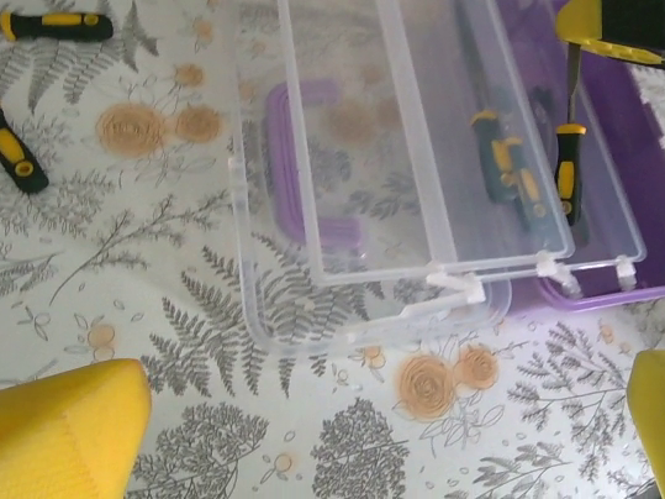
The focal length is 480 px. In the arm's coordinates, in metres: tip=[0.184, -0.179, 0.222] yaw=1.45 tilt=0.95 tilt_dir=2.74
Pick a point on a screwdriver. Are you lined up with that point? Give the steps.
Screwdriver: pixel (14, 156)
Spot straight below the gripper: (255, 416)
Gap right in the picture ≈ -0.149 m
Gap up in the picture ≈ 0.134 m
Picture right, in the arm's axes = (cos(yaw), sin(yaw)) = (cos(1.45), sin(1.45)) = (0.121, 0.993)
Picture up, in the arm's axes = (-sin(yaw), cos(yaw)) = (-0.993, 0.121)
Move = gap right × picture right + gap up × picture up = -0.149 × (0.121, 0.993) + 0.134 × (-0.993, 0.121) = (-0.151, -0.132) m
Target = tip + move = (0.184, -0.179) + (-0.151, -0.132) = (0.033, -0.311) m
Distance to move = √((-0.151)² + (-0.132)²) = 0.201 m
Lined up (within 0.02 m)? 0.201 ≥ 0.02, so no
